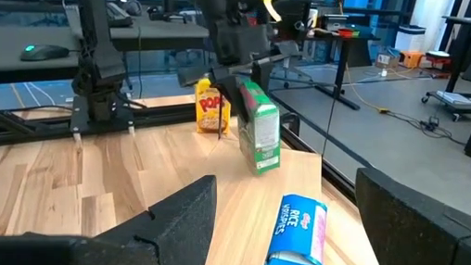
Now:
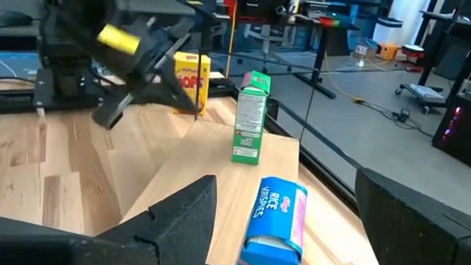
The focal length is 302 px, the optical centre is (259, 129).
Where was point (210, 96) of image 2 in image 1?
[232, 115]
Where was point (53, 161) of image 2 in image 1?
[89, 183]
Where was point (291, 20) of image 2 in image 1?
[310, 35]
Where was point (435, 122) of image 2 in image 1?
[466, 130]
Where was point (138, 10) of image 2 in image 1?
[162, 36]
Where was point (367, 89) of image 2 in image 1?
[392, 98]
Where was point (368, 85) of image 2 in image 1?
[393, 95]
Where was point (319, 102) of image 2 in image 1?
[342, 114]
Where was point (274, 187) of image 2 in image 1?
[295, 204]
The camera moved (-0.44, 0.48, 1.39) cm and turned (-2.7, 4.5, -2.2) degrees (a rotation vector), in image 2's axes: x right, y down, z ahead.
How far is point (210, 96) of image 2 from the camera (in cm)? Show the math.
Same point in image 1: (232, 115)
Lens distortion: small
Without the rotation = (232, 115) rotated by (2.7, -4.5, 2.2) degrees = (209, 99)
Parallax in y = 99 − 96 = 3 px, too small to triangulate
Depth ≈ 78.2 cm
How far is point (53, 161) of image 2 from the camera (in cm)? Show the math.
Same point in image 1: (89, 183)
Lens distortion: small
Without the rotation = (89, 183) rotated by (2.7, -4.5, 2.2) degrees = (56, 163)
Parallax in x = 56 − 53 = 3 px, too small to triangulate
Depth ≈ 47.3 cm
